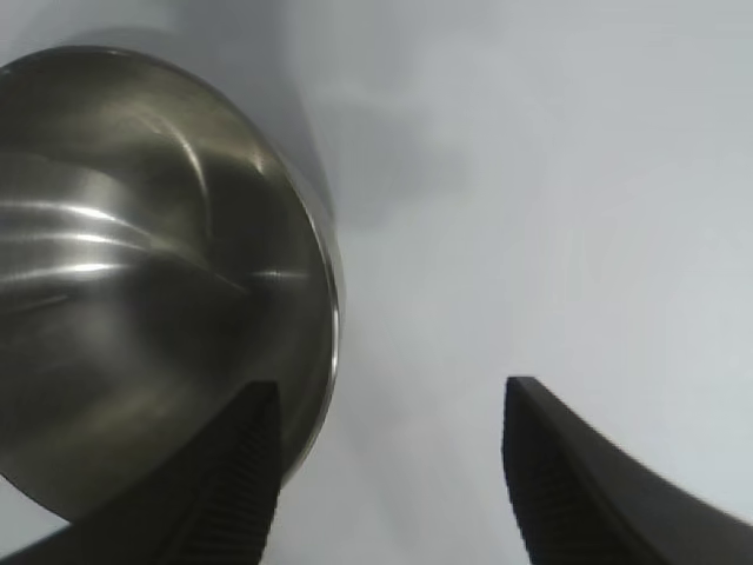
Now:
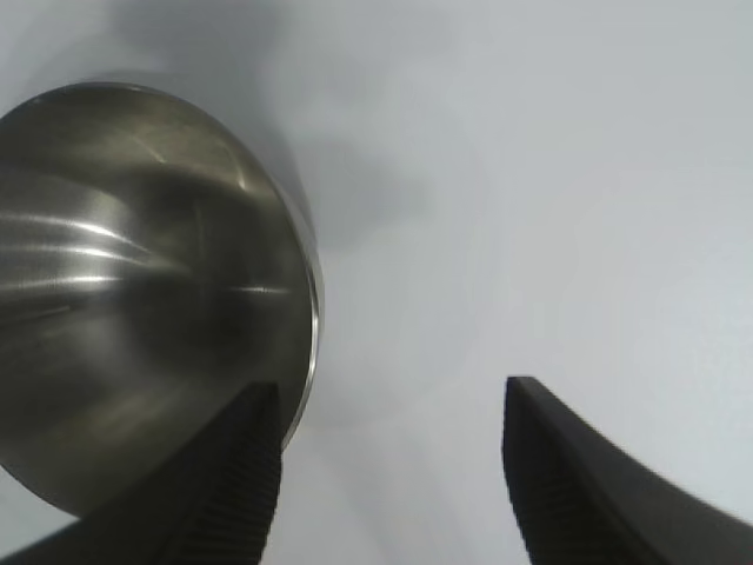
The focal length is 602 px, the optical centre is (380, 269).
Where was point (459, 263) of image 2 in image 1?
[496, 248]
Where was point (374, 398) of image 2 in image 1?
[401, 395]
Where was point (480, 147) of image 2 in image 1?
[522, 116]
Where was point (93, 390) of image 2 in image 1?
[95, 387]
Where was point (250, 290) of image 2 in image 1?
[263, 274]
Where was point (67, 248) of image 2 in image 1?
[60, 235]
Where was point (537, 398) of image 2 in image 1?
on the gripper
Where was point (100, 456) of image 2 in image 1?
[105, 461]
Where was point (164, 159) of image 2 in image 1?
[165, 133]
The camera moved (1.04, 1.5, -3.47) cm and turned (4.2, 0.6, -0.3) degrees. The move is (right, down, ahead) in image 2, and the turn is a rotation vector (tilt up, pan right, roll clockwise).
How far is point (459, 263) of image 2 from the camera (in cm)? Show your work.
Match in image 1: (496, 248)
Lens distortion: small
With the camera's turn undone = (496, 248) rotated by (-4.2, -0.6, 0.3) degrees = (489, 293)
Parallax in x = 489 - 459 = 30 px
Pixels from centre = 489 - 380 = 109 px
Depth = (focal length × move right - pixels from centre × move ahead) / parallax = (602 × 1.04 - 109 × (-3.47)) / 30 = (626.08 - (-378.23)) / 30 = 1004.31 / 30 = 33.5 cm
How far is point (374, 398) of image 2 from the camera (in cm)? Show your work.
Match in image 1: (401, 395)
Lens distortion: small
With the camera's turn undone = (401, 395) rotated by (-4.2, -0.6, 0.3) degrees = (394, 442)
Parallax in y = 442 - 398 = 44 px
Pixels from centre = 442 - 269 = 173 px
Depth = (focal length × move down - pixels from centre × move ahead) / parallax = (602 × 1.5 - 173 × (-3.47)) / 44 = (903 - (-600.31)) / 44 = 1503.31 / 44 = 34.2 cm
